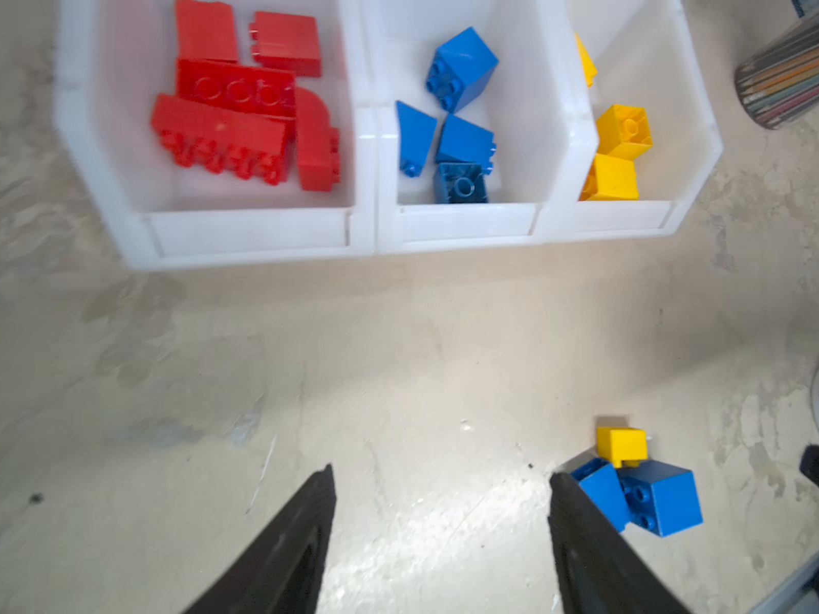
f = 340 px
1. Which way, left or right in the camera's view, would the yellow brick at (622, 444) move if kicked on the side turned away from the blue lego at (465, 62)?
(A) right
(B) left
(B)
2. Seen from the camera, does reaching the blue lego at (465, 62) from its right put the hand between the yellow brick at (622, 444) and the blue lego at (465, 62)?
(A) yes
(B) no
(A)
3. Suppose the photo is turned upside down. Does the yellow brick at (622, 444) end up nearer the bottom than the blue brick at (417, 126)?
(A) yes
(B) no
(B)
